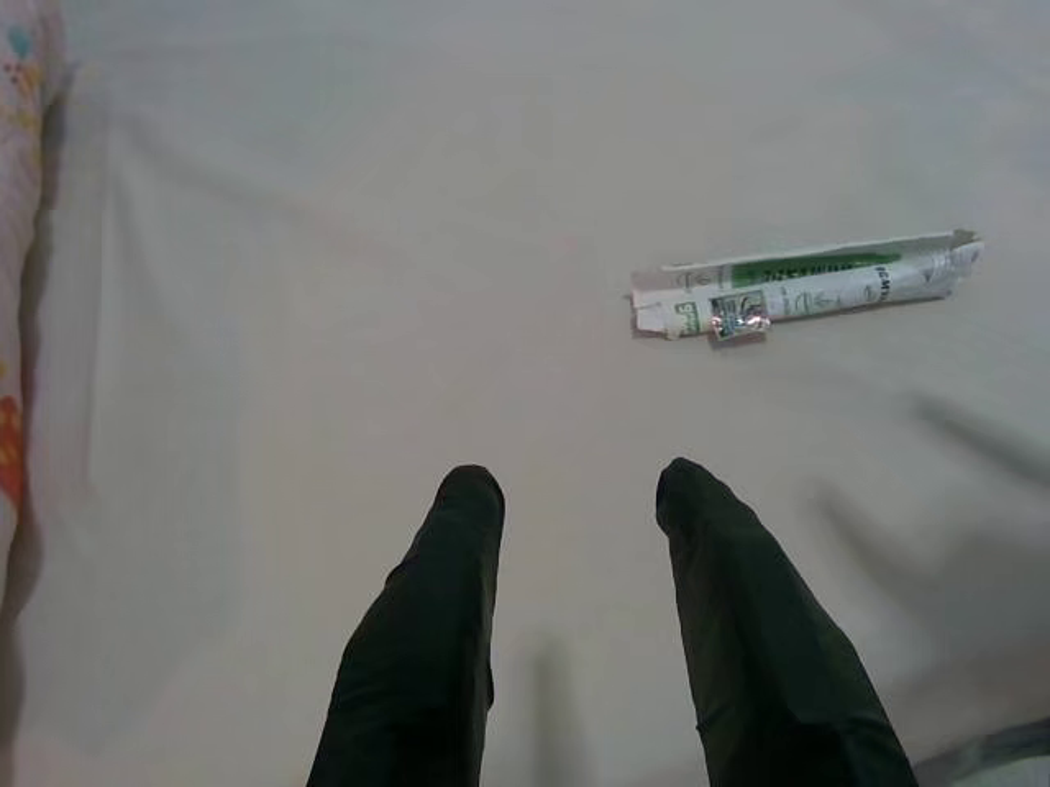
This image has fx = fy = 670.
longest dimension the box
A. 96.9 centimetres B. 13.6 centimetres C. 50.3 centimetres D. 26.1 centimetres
B
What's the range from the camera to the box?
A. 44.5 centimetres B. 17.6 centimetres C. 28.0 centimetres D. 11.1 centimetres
C
